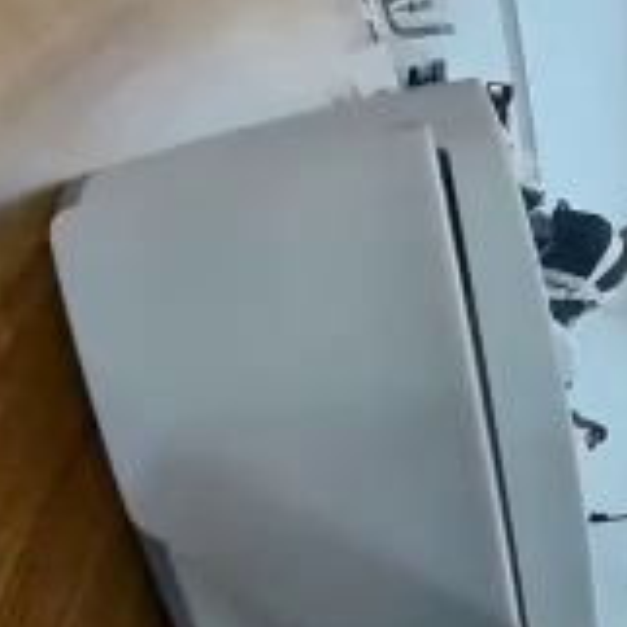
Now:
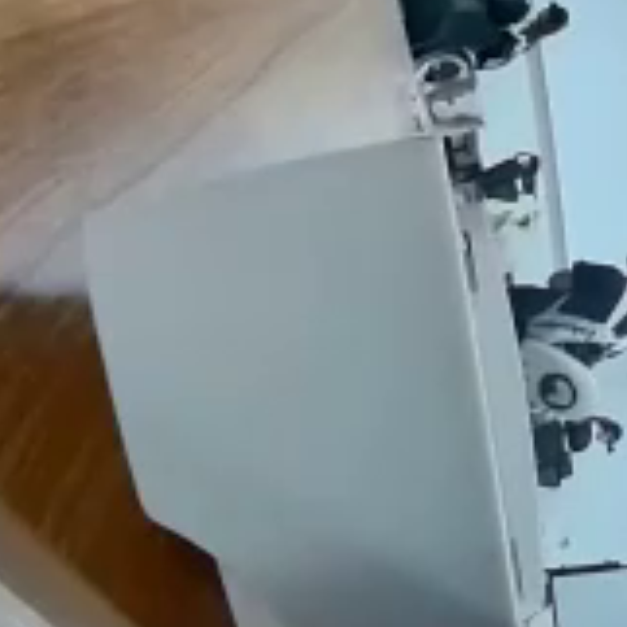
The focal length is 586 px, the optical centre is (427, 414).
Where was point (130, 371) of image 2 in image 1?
moved
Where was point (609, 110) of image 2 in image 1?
[586, 41]
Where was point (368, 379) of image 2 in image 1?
moved
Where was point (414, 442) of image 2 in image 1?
moved
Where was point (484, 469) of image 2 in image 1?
moved
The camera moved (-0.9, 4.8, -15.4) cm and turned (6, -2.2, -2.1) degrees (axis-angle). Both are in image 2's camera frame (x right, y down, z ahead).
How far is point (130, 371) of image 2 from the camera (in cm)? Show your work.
Same point in image 1: it moved, so can't triangulate
Depth by eye ≈ 8.8 cm
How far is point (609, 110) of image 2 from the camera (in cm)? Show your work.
Same point in image 1: (586, 41)
Lens distortion: too large to triangulate
Depth by eye ≈ 523.0 cm
